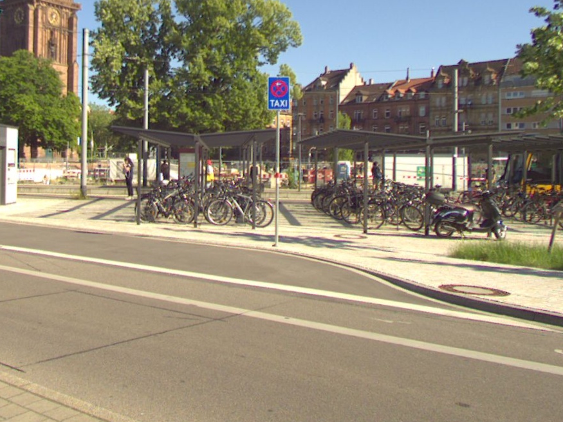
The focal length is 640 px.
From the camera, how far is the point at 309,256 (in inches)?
449

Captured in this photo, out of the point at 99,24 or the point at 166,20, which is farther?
the point at 166,20

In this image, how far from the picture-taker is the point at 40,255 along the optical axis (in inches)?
426

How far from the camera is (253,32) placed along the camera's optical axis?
57.8 metres

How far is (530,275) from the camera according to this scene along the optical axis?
34.7ft

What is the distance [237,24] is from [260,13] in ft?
8.33

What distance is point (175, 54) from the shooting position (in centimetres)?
6367

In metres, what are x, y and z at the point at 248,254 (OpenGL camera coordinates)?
(-0.60, -0.74, -11.53)

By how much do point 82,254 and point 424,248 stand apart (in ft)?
24.4

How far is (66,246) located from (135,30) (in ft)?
175

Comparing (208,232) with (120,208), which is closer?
(208,232)

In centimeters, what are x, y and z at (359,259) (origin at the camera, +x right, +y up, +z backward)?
(125, -77, -1138)

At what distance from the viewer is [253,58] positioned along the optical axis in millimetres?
61220

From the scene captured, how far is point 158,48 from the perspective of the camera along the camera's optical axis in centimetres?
6346

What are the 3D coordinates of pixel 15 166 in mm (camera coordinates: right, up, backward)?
(-10082, 1567, -23042)

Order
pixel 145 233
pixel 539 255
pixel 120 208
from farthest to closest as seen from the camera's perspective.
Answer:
pixel 120 208 → pixel 145 233 → pixel 539 255

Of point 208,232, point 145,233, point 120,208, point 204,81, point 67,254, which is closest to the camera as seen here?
point 67,254

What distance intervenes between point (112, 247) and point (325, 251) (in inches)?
158

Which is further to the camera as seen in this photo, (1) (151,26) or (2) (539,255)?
(1) (151,26)

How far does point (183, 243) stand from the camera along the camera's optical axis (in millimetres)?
13048

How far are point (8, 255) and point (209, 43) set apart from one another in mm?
50584

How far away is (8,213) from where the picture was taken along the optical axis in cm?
1987

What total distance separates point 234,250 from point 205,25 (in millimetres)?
50077
